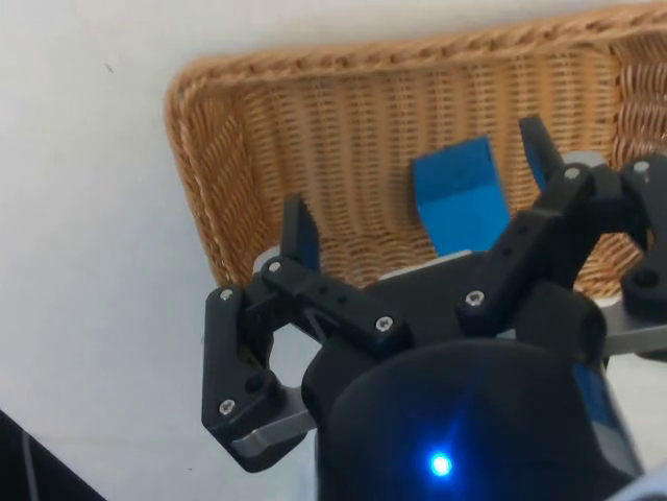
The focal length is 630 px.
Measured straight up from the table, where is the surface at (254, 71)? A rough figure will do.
6 centimetres
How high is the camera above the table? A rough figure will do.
37 centimetres
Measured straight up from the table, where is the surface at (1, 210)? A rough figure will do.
0 centimetres
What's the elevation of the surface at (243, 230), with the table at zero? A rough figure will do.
3 centimetres
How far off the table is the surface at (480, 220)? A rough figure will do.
6 centimetres
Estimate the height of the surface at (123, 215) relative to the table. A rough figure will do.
0 centimetres
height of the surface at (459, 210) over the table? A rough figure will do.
6 centimetres
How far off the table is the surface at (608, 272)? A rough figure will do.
5 centimetres
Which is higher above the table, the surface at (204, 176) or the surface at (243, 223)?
the surface at (204, 176)
